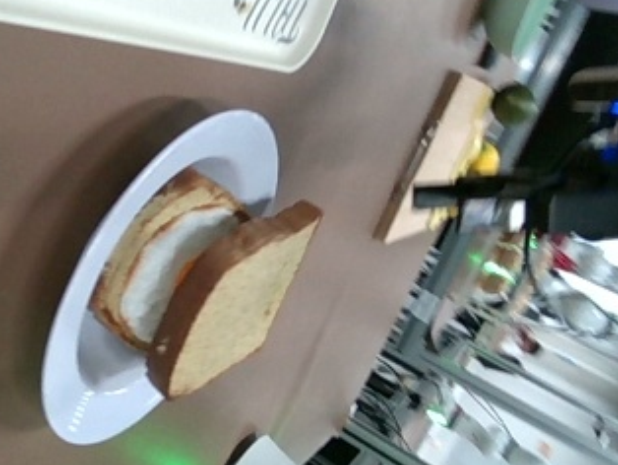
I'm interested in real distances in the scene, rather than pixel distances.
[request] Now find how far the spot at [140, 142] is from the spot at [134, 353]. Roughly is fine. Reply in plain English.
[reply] Looks like 15 cm.
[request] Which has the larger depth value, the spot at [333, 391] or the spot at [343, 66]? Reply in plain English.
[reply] It's the spot at [333, 391].
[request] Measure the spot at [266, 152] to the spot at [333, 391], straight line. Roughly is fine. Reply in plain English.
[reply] They're about 89 cm apart.
